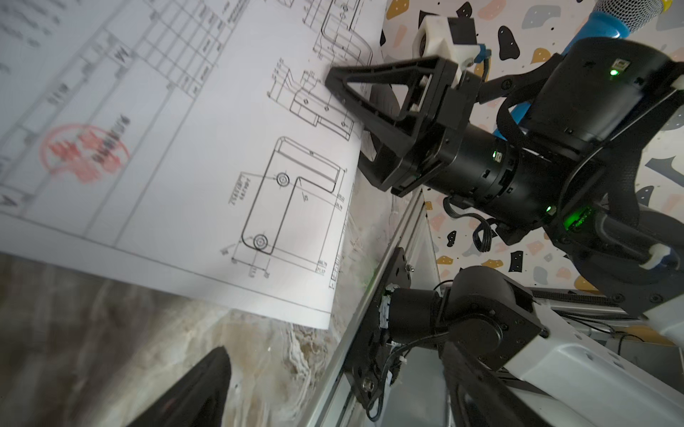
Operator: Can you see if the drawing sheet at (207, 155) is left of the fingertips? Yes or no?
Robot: yes
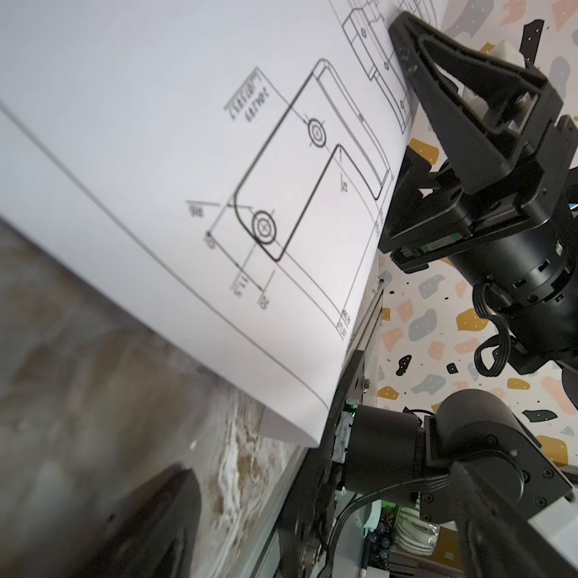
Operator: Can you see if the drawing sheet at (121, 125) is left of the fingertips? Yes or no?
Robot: yes
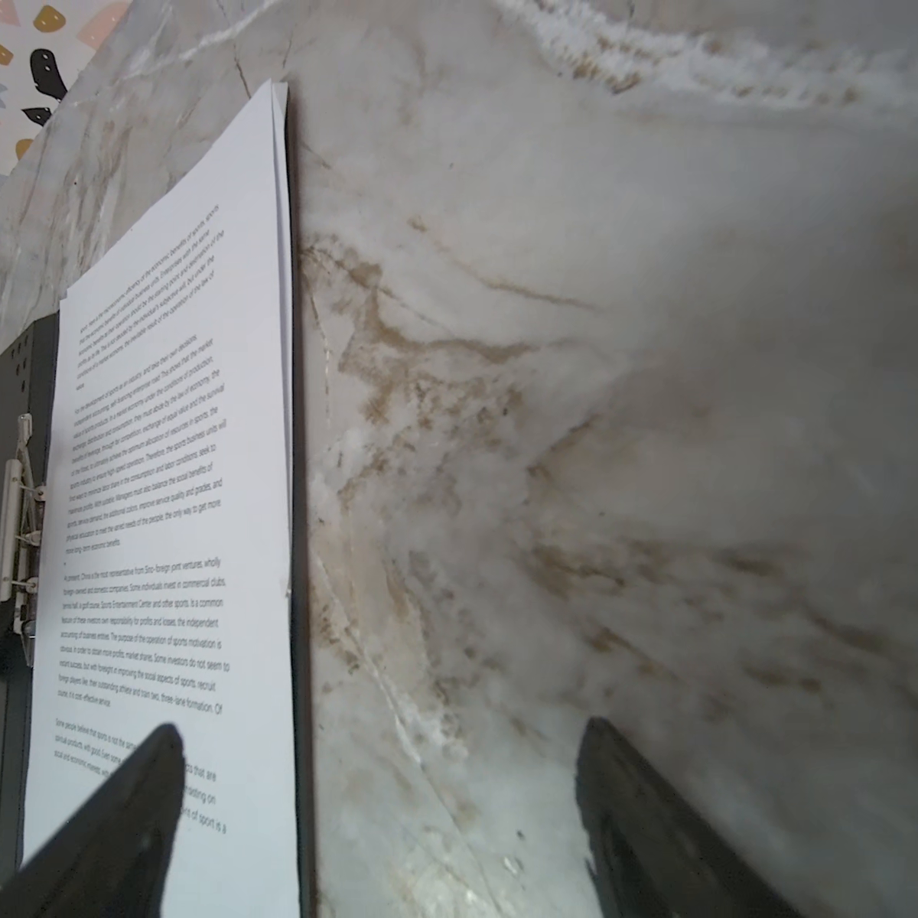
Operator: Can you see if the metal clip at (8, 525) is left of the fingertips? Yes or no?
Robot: yes
